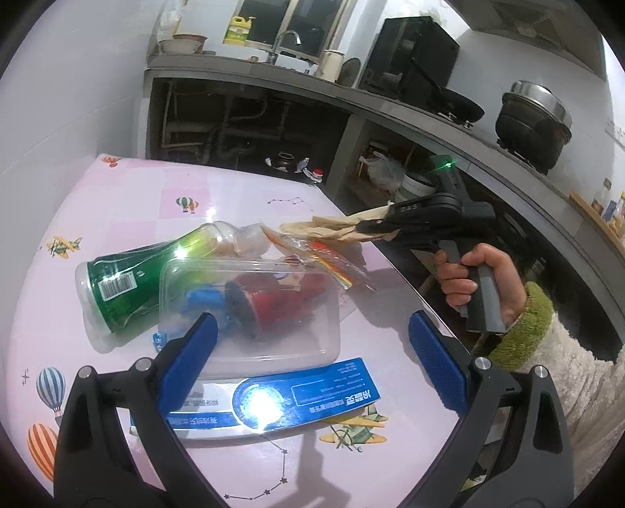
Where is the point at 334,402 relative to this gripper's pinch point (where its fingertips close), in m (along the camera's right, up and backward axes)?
(0.017, -0.086, -0.028)

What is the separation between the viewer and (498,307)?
179 mm

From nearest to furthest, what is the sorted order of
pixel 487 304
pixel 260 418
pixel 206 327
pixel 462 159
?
pixel 206 327, pixel 260 418, pixel 487 304, pixel 462 159

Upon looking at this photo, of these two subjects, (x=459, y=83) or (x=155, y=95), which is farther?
(x=459, y=83)

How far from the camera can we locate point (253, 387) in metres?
0.151

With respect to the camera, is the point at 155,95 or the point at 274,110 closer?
the point at 155,95

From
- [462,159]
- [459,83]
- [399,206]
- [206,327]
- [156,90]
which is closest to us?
[206,327]

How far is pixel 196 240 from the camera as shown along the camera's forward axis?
215 millimetres

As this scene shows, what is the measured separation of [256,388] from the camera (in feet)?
0.496

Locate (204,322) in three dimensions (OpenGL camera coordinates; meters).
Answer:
(-0.051, -0.035, -0.100)

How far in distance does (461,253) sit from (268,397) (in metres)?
0.230

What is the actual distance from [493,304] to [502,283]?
0.026 m

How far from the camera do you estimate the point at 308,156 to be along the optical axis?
1533 mm

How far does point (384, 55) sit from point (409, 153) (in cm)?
75.4

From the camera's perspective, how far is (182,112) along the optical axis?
1167 mm

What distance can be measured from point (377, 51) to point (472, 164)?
3.883 ft

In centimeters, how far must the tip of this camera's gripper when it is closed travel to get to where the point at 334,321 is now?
6.4

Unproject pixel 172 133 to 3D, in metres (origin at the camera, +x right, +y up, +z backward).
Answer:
(-0.903, 0.735, -1.209)

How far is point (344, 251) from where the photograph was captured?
1.277 feet

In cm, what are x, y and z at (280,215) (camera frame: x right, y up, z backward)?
(-5.9, 5.7, -41.7)

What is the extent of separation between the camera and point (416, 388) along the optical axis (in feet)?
0.719

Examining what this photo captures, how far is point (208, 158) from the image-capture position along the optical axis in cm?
137.4

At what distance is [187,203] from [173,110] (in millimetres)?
1262

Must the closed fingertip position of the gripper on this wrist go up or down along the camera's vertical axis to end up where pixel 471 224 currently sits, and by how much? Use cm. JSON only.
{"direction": "up", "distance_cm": 5.9}

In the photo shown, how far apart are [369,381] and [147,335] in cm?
21.0

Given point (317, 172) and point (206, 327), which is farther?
point (317, 172)

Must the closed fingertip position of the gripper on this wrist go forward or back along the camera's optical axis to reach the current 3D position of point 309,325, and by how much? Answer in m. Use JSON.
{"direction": "forward", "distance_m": 0.047}
